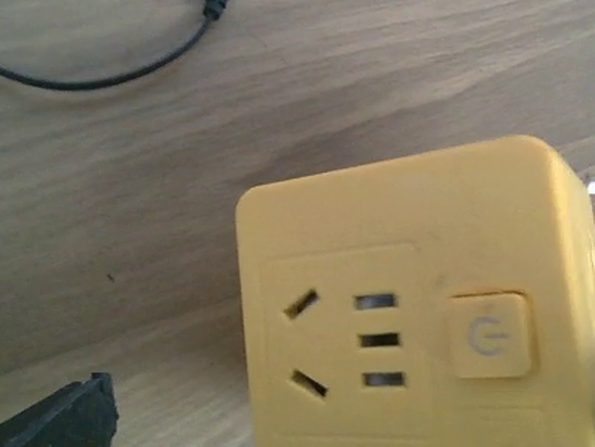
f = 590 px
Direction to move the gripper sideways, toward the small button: right.
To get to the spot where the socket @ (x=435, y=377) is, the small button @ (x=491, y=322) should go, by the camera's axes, 0.3 inches to the left, 0.4 inches down and 0.2 inches forward.
